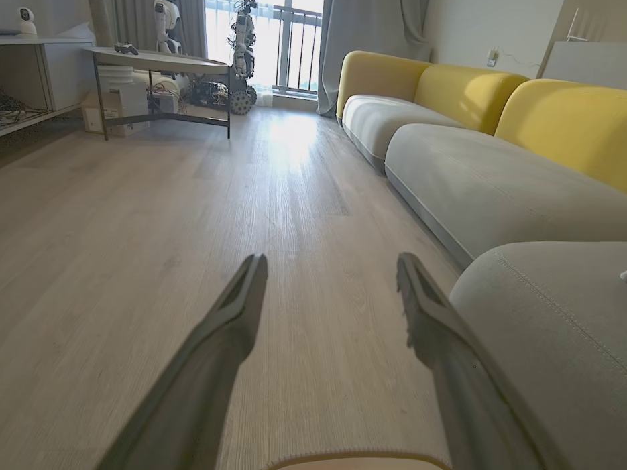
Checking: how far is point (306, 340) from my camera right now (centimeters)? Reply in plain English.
The camera sees point (306, 340) at a depth of 79.1 centimeters.

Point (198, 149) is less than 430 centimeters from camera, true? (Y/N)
Y

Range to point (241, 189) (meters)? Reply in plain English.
Point (241, 189) is at a depth of 1.536 meters.

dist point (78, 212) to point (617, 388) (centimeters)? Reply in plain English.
Point (78, 212) and point (617, 388) are 148.4 centimeters apart.

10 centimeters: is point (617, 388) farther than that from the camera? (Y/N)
Y

